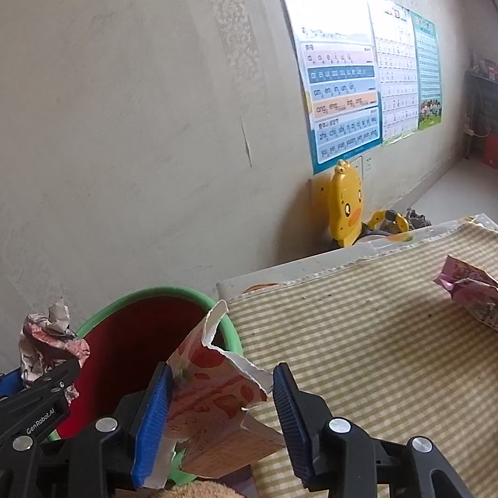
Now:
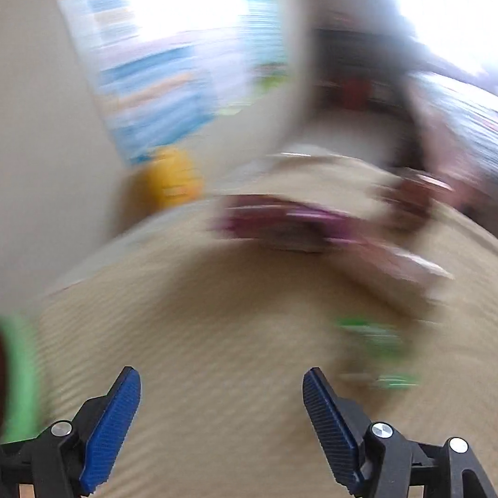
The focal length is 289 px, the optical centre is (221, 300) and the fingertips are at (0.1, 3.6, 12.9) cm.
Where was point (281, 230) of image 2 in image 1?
[484, 306]
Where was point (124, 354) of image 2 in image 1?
[341, 373]
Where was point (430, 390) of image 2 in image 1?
out of view
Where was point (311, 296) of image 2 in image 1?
[492, 368]
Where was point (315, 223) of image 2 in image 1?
out of view
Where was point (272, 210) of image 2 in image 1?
[488, 290]
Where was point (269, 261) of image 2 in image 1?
[465, 328]
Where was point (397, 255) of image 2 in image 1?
out of view
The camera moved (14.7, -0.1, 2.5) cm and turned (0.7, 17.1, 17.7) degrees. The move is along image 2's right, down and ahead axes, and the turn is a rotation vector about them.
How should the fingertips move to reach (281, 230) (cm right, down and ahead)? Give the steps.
Same point in image 1: (484, 306)
Lens distortion: too large to triangulate
Depth by eye ≈ 26.9 cm
Right of the camera ≈ 5.8 cm
Down from the camera ≈ -6.8 cm
From the fingertips = (right, down, depth) - fingertips = (5.8, -6.8, 26.9) - (0.1, 3.6, 12.9) = (5.7, -10.4, 14.0) cm
Between the fingers? no
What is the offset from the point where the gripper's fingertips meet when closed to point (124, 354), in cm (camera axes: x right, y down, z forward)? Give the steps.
Same point in image 1: (341, 373)
Lens distortion: too large to triangulate
Depth by eye ≈ 25.6 cm
Right of the camera ≈ -9.1 cm
Down from the camera ≈ 5.0 cm
From the fingertips = (right, down, depth) - fingertips = (-9.1, 5.0, 25.6) - (0.1, 3.6, 12.9) = (-9.2, 1.4, 12.7) cm
Between the fingers? no
